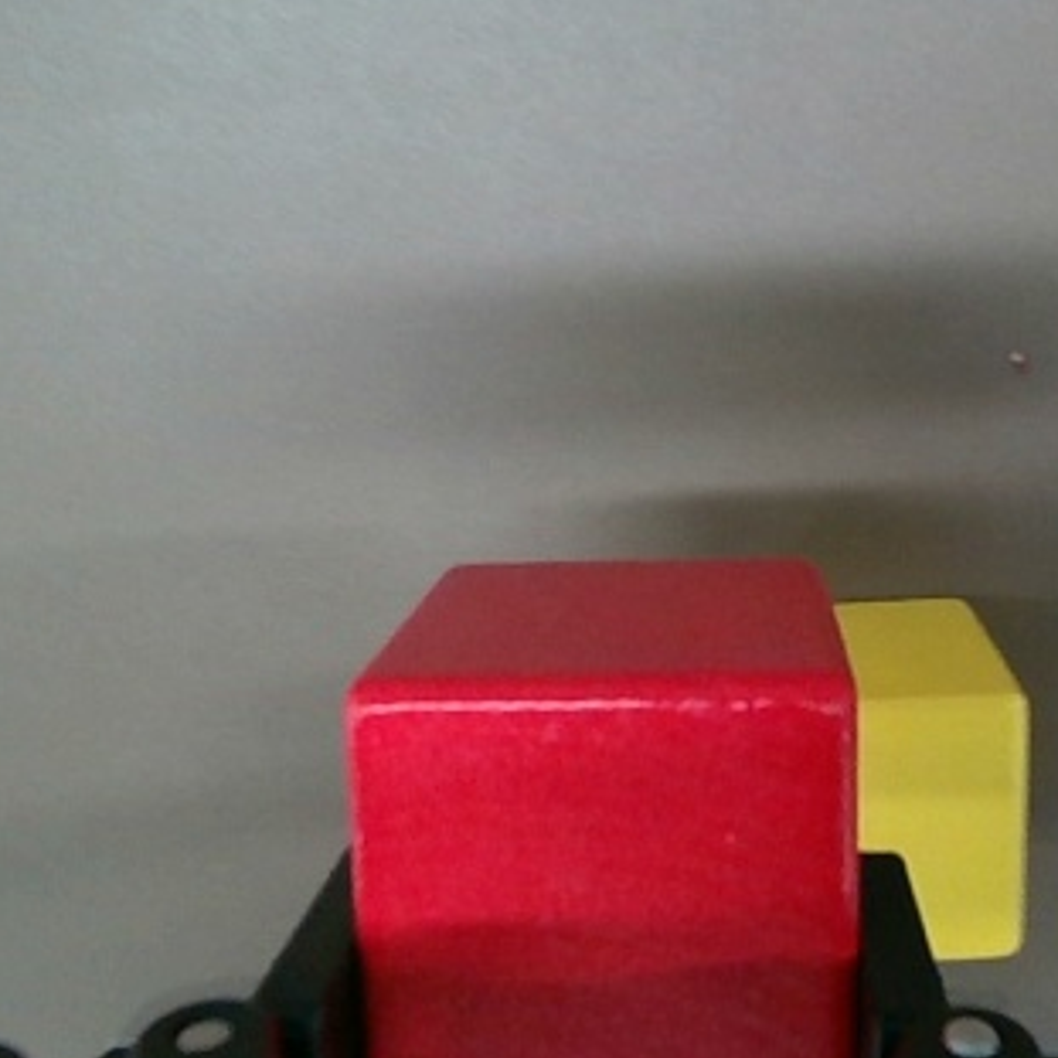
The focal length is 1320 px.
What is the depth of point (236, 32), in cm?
22.9
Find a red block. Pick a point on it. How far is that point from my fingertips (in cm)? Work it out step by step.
Where the fingertips would meet: pixel (621, 918), depth ≈ 16.4 cm
Red block: pixel (600, 753), depth ≈ 12.7 cm
Ahead = object depth - fingertip depth = 12.7 - 16.4 = -3.7 cm
Right of the fingertips ≈ 0.0 cm
Down from the fingertips ≈ -3.0 cm
Total distance = √(ahead² + right² + down²) = √((-3.7)² + 0.0² + (-3.0)²) = 4.8 cm
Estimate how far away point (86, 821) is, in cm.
26.3
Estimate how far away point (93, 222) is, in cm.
23.6
